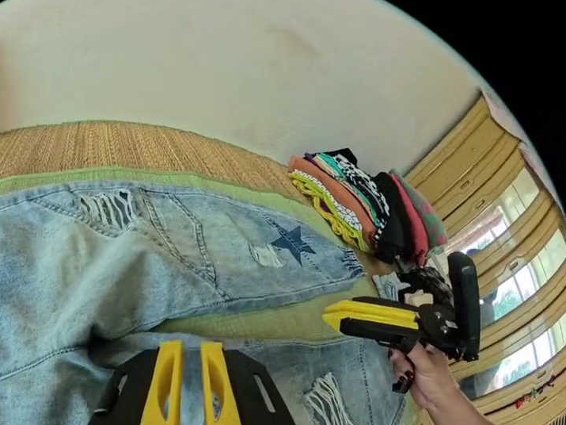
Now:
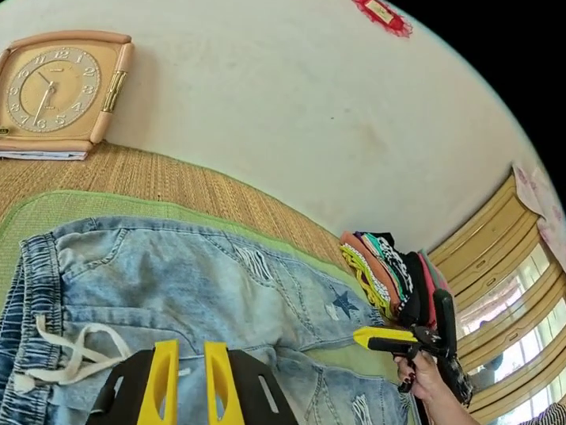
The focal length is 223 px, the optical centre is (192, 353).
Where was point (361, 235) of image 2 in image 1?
[313, 157]
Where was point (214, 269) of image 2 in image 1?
[33, 243]
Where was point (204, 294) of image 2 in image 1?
[7, 286]
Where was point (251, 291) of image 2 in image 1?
[88, 253]
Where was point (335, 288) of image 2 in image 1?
[279, 223]
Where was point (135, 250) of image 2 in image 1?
out of view
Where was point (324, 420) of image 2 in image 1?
out of view
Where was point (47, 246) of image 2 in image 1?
out of view
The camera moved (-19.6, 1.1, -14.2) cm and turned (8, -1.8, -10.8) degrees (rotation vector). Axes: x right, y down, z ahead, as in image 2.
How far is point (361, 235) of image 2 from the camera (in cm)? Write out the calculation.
Same point in image 1: (313, 157)
Lens distortion: too large to triangulate
Depth ~ 73.8 cm
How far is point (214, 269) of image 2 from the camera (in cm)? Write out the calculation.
Same point in image 1: (33, 243)
Lens distortion: too large to triangulate
Depth ~ 37.7 cm
